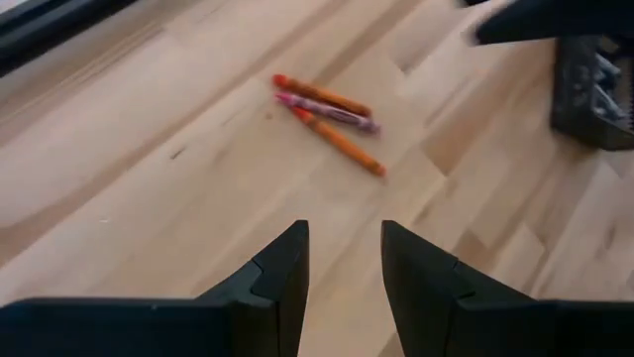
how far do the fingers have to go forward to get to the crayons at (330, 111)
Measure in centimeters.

Around 17.3cm to go.

